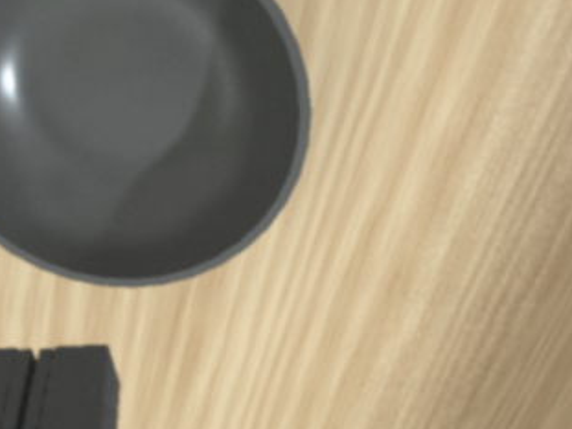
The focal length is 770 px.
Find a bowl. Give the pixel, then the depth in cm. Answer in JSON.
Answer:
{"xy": [107, 94], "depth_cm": 22.3}

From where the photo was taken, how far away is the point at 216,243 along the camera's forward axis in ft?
0.727

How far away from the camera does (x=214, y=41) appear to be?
0.705ft

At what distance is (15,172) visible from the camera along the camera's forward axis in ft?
0.733

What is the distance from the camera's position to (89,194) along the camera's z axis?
9.15 inches

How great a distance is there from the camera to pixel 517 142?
235 millimetres
